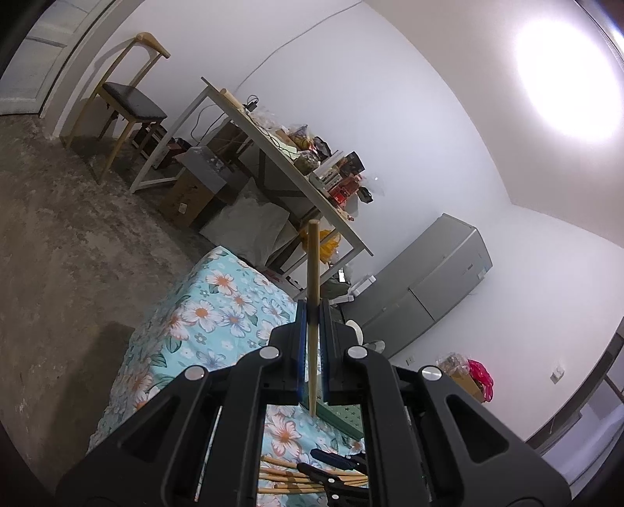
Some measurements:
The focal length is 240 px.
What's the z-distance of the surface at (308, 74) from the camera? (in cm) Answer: 195.8 cm.
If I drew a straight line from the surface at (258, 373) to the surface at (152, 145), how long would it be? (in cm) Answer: Straight line: 185.9 cm.
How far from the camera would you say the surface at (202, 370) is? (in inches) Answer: Close to 2.5 in.
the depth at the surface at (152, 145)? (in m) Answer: Estimated at 1.314 m.
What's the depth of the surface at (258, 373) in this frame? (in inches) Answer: I'd say 2.6 in.
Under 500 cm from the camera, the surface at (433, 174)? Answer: Yep.
